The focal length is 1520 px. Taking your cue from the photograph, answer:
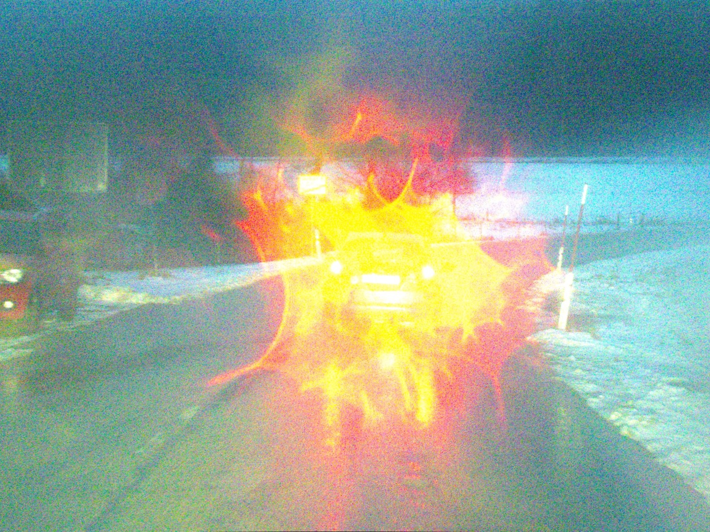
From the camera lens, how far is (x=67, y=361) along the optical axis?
19188mm

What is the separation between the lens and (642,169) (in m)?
24.0

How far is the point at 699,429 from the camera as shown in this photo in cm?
1292

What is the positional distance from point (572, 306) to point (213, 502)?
15950 millimetres

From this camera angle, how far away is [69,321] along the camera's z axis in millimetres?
21633

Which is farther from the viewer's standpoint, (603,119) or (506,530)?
(603,119)

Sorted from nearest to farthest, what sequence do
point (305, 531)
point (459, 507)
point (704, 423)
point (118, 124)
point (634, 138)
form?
1. point (305, 531)
2. point (459, 507)
3. point (704, 423)
4. point (634, 138)
5. point (118, 124)

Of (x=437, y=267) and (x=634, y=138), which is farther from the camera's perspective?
(x=634, y=138)

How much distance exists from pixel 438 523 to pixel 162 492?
1.64m

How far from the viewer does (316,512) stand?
8.18m

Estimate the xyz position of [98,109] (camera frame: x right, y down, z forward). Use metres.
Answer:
(-4.65, -2.82, 27.47)

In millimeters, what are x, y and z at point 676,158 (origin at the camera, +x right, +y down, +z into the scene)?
(4988, -1653, 23726)

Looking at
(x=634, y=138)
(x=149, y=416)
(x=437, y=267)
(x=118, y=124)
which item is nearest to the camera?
(x=149, y=416)

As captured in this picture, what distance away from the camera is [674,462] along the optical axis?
1071 cm

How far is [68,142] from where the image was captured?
2753 centimetres

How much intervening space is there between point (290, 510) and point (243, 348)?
10.4 meters

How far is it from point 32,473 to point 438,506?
2464mm

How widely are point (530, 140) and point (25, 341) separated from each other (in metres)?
9.12

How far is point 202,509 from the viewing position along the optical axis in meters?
8.23

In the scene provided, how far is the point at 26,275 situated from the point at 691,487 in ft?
37.7

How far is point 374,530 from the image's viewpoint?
7713mm

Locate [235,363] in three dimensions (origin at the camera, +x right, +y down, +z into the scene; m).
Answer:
(-1.32, 1.08, 16.83)
